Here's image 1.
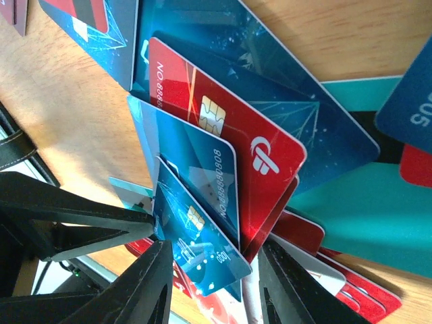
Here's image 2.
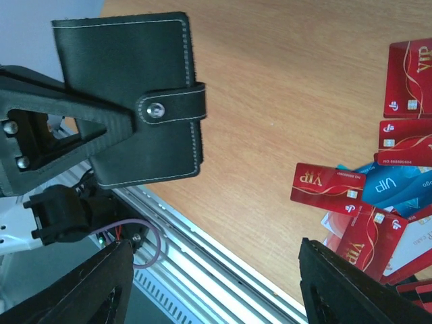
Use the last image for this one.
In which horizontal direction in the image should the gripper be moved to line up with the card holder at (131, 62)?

left

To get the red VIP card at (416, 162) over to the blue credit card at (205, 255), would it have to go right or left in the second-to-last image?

left

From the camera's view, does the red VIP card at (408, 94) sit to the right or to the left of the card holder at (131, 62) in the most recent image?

right

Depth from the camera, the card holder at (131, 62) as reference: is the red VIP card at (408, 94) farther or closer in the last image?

farther

